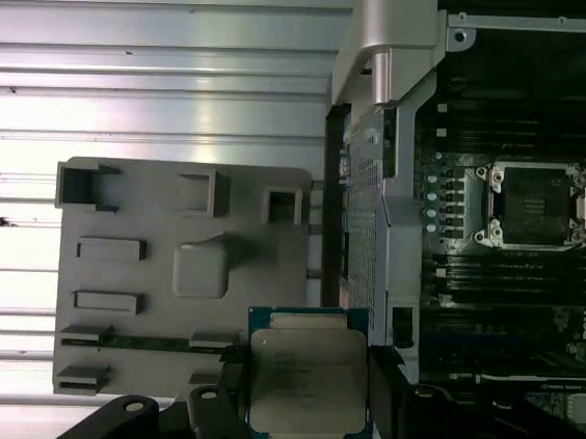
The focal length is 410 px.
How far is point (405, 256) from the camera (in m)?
0.199
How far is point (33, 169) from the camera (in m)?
0.368
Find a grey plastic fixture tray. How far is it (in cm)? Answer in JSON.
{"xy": [161, 294], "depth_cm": 36.0}
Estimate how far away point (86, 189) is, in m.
0.355
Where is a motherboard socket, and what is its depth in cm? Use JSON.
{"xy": [534, 204], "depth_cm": 34.9}
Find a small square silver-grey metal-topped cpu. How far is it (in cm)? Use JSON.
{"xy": [308, 366], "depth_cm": 14.5}
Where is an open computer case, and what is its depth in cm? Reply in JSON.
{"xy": [399, 158], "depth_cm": 21.5}
